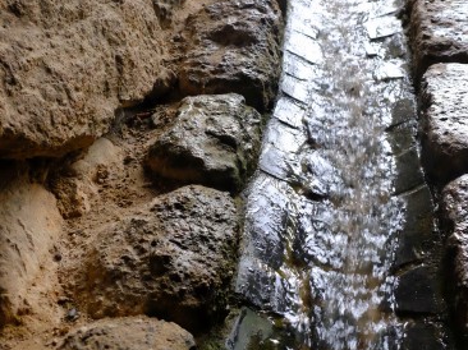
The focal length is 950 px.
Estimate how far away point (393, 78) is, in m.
1.934
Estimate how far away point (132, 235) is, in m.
1.329
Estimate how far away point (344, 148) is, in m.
1.754
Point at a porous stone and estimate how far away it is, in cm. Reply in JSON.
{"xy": [168, 259], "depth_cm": 127.9}
